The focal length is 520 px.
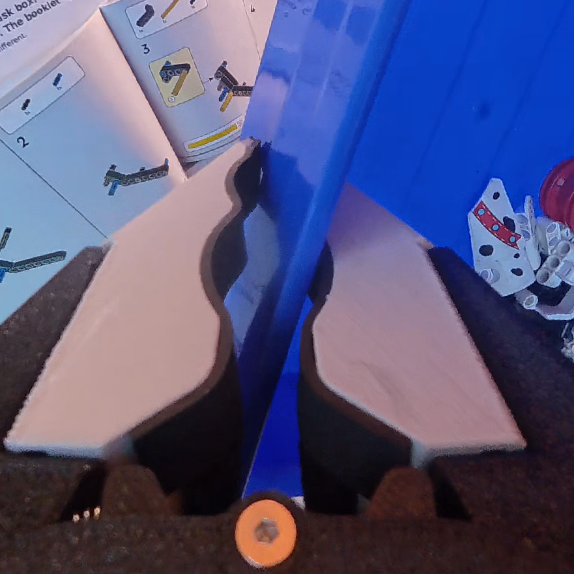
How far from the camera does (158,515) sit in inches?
2.38

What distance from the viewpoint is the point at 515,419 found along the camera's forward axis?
0.235 feet

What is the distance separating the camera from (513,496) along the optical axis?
0.07m

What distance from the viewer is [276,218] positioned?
0.11 metres

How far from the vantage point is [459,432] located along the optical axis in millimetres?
70

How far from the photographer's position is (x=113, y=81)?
0.983ft

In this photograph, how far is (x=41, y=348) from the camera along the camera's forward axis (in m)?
0.08

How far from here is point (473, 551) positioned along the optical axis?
56mm

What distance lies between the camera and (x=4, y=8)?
25.7 cm
